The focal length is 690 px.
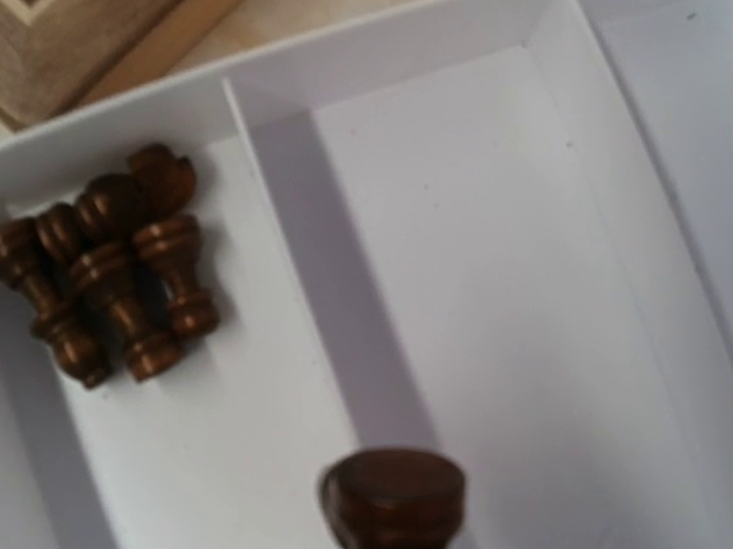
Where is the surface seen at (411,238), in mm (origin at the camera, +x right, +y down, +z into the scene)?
(11, -9, 170)

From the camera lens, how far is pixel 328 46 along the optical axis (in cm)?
14.5

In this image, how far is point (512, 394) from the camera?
167 mm

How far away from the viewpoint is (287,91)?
0.159 metres

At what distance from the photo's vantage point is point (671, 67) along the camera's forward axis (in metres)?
0.179

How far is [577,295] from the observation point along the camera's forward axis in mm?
170

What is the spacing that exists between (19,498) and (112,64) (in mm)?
104

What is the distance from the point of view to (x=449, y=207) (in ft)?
0.563

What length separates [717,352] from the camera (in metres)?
0.142

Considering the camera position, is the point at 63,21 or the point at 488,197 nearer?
the point at 63,21

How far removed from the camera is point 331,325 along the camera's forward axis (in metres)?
0.166

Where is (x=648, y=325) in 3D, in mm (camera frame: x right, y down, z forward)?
(72, 13, 170)

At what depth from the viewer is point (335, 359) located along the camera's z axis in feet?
0.544

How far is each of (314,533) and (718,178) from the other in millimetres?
140

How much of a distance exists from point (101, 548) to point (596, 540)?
122 millimetres

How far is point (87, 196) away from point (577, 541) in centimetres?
14.4

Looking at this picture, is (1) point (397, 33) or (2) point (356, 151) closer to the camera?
(1) point (397, 33)

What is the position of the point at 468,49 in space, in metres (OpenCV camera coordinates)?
(0.026, -0.058, 0.171)

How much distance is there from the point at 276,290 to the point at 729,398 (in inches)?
4.25

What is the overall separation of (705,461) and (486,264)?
0.076 m
